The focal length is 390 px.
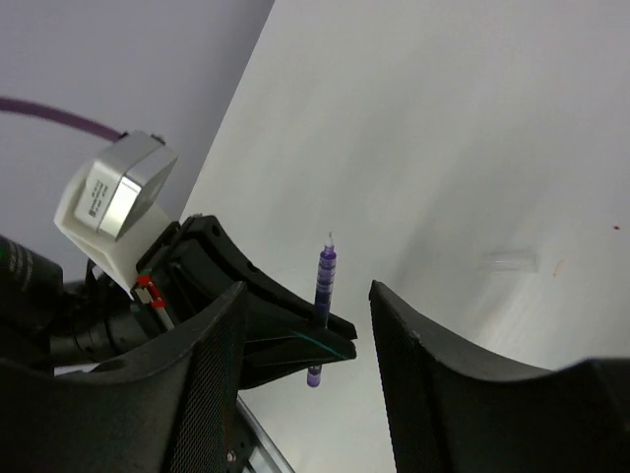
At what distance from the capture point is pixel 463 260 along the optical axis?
12.93 inches

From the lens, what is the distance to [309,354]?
23.5 cm

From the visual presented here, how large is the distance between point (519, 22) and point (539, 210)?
0.175 metres

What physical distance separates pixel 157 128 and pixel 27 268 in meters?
0.481

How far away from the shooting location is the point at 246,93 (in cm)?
59.5

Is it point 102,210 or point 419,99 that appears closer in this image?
point 102,210

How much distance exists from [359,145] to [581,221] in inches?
8.93

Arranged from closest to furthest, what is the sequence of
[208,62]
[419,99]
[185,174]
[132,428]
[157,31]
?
[132,428] → [419,99] → [157,31] → [208,62] → [185,174]

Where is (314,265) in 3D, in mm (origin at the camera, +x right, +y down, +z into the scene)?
(2, 32, 436)

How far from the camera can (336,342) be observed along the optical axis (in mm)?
233

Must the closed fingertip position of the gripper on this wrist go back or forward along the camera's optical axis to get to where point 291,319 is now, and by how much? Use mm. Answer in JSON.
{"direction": "forward", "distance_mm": 76}

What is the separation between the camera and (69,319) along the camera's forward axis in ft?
0.740

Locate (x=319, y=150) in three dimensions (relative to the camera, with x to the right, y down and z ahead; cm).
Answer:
(0.8, -10.6, 46.8)

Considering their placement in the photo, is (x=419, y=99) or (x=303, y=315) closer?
(x=303, y=315)

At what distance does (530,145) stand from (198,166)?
0.554 m

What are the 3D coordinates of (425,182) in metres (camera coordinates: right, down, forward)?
(0.107, -0.052, 0.366)

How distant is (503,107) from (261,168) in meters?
0.313

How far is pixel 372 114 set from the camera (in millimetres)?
424

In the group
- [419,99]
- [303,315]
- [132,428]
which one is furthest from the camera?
[419,99]

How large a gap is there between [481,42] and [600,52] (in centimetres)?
9.9

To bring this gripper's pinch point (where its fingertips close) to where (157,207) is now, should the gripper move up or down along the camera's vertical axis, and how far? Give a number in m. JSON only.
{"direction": "up", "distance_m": 0.038}

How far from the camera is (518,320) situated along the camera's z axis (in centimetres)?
29.2

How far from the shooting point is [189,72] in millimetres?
622

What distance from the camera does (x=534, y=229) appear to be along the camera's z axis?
0.297 meters

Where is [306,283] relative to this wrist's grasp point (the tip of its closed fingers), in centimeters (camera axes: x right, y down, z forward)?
(-0.5, 3.1, 29.0)

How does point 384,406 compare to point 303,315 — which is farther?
point 384,406

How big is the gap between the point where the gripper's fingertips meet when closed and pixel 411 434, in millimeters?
71
